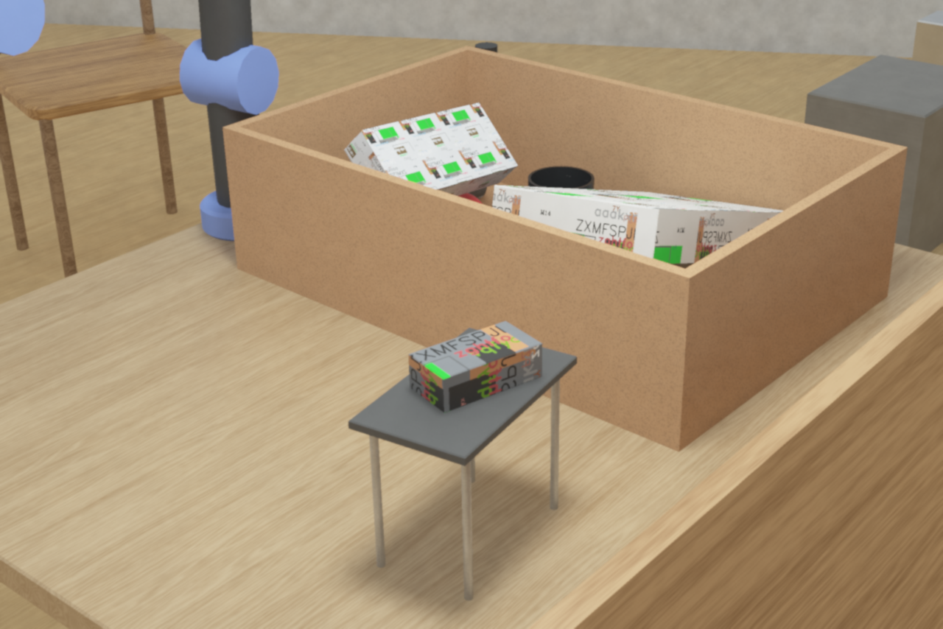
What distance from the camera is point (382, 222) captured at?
53.90 inches

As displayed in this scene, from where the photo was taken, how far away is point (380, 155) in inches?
56.46

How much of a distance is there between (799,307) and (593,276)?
9.29 inches

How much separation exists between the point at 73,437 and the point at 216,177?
475 millimetres

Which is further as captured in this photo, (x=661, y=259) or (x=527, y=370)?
(x=661, y=259)

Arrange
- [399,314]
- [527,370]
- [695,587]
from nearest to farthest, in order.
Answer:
[695,587]
[527,370]
[399,314]

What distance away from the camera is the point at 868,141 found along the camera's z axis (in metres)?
1.418

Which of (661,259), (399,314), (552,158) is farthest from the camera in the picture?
(552,158)

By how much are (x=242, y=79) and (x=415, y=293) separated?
0.362 m

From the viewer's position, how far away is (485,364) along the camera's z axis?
1.015 metres

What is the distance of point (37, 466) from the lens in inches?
47.57

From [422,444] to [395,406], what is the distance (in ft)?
0.182

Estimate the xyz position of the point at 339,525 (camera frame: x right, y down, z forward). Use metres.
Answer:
(-0.107, 0.172, 1.122)

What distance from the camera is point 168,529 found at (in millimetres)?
1122

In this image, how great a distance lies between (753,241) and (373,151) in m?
0.431

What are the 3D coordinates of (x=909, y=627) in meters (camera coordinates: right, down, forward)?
(0.415, 0.296, 1.300)

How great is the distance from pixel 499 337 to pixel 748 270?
0.281 meters

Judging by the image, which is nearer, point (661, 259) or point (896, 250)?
point (661, 259)

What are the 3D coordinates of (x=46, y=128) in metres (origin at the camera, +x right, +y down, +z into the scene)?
(-0.868, -0.380, 2.807)

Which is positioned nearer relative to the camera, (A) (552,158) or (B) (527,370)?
(B) (527,370)

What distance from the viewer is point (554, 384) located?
1082mm

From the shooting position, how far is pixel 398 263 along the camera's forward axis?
1376 millimetres

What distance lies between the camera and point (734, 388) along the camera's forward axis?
4.132 ft
